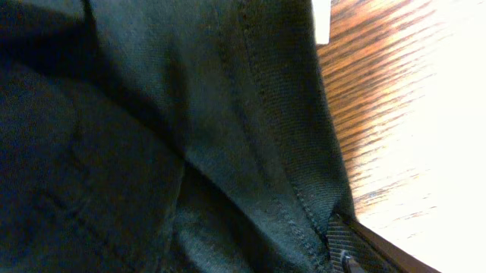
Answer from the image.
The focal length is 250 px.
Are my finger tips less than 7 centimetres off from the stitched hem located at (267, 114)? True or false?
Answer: true
